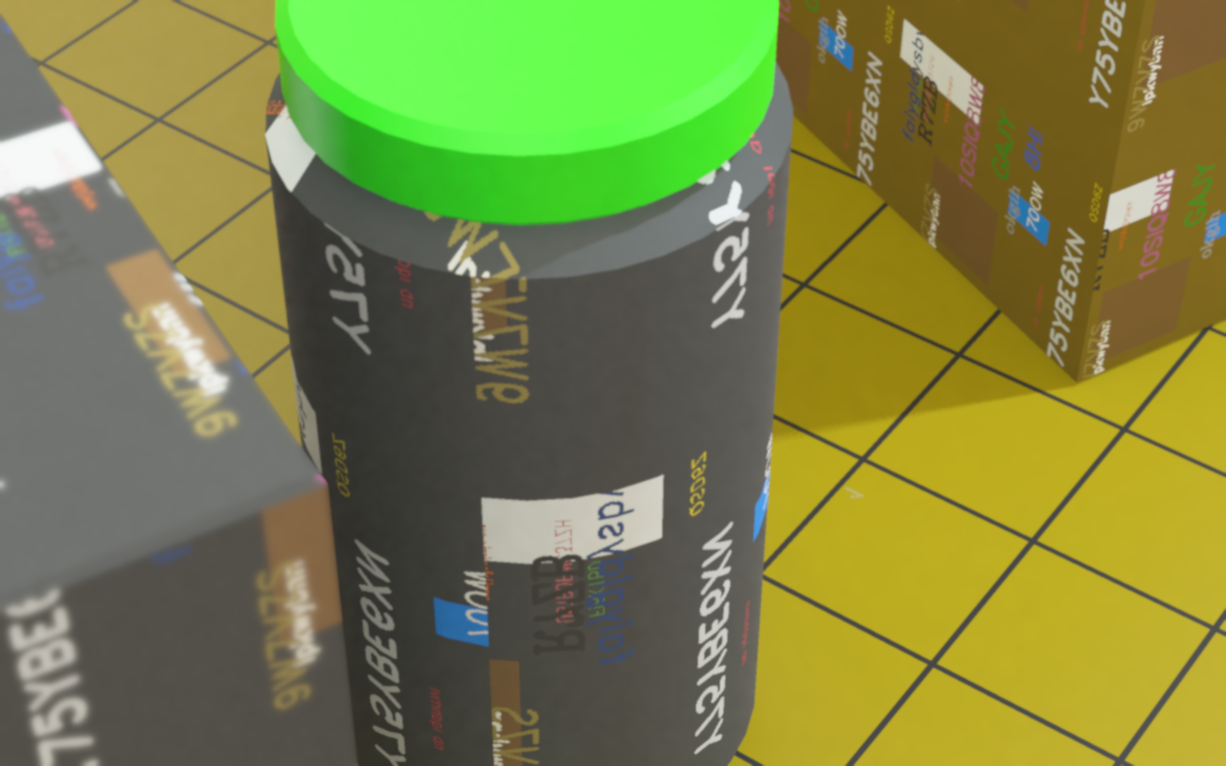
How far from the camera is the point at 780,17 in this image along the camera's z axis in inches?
21.75

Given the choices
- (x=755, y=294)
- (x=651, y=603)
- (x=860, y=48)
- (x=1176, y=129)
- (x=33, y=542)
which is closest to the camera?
(x=33, y=542)

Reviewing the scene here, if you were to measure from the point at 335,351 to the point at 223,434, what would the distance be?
162 millimetres

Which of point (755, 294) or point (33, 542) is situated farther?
point (755, 294)

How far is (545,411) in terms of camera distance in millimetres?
339

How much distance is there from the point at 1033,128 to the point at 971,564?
0.086 m

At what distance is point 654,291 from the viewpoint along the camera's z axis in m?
0.330

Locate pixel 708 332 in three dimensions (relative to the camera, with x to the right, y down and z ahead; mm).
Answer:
(13, -7, 342)

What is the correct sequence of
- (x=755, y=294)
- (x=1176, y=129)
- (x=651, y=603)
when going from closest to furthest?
1. (x=755, y=294)
2. (x=651, y=603)
3. (x=1176, y=129)

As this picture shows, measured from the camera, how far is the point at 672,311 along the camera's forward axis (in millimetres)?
334

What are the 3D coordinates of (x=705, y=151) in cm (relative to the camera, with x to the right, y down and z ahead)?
(1.2, -3.0, 32.5)

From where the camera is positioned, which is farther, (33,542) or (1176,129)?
(1176,129)

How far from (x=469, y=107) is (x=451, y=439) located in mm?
52

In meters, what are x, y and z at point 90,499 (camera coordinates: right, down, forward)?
(-0.038, 0.009, 0.181)

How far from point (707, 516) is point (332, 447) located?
0.056 meters

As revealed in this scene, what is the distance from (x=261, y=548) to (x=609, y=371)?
156 millimetres

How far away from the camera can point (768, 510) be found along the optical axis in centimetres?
47.2

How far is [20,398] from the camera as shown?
18.8 cm

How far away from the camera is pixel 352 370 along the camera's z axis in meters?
0.346

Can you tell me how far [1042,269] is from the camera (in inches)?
19.45

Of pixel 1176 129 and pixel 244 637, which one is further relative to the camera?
pixel 1176 129

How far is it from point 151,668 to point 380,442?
0.168 metres

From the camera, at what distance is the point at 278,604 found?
18.8cm
